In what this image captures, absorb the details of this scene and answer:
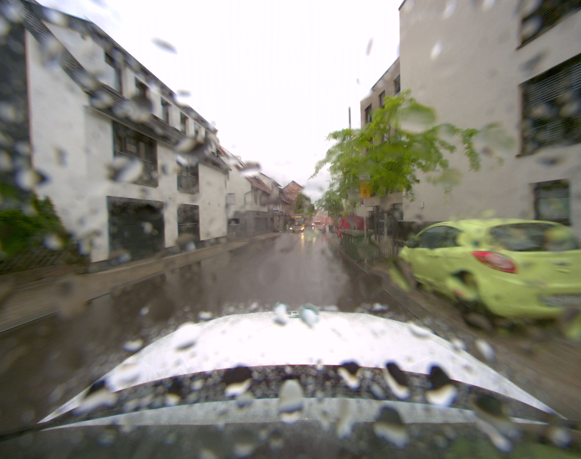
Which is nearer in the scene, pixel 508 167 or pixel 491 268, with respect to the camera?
pixel 491 268

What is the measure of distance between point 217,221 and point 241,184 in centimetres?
1035

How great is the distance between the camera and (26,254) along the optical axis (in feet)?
20.3

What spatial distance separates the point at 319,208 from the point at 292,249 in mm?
22736

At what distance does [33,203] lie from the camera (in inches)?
267

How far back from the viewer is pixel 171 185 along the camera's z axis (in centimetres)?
1188

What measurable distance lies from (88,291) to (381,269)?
7.77 metres

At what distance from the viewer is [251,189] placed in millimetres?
26656

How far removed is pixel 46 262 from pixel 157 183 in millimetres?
5300

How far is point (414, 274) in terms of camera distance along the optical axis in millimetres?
5010

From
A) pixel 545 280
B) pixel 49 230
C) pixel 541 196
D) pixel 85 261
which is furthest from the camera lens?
pixel 541 196

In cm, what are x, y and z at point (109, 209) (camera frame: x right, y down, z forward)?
(-639, -69, 832)

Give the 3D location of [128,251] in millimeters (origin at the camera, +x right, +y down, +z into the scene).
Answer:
(-6665, 897, 9778)

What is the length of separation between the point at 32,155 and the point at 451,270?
1217 cm

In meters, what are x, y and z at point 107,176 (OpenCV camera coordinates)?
(-6.46, -1.85, 8.29)

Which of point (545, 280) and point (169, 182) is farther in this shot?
point (169, 182)

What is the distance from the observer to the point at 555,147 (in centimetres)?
667

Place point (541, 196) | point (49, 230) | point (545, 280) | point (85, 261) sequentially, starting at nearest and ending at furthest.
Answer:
point (545, 280) < point (49, 230) < point (85, 261) < point (541, 196)

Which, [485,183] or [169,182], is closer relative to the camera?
[485,183]

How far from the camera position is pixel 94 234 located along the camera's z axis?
25.8ft

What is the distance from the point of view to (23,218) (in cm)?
610

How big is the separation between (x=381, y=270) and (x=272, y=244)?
1086cm

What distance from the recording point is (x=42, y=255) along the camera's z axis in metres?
6.48
